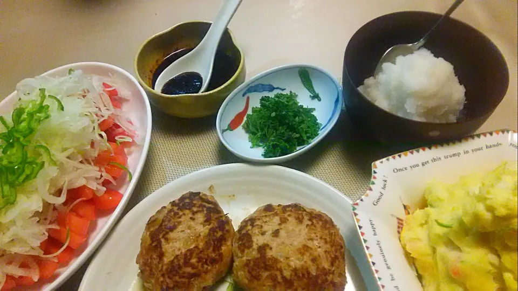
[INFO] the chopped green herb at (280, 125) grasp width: 54 mm
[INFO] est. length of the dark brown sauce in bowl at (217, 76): 68 mm
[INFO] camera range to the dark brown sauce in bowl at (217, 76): 378 mm
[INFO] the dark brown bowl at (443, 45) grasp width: 115 mm
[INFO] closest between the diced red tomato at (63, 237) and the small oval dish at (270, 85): The diced red tomato
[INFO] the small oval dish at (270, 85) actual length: 101 mm
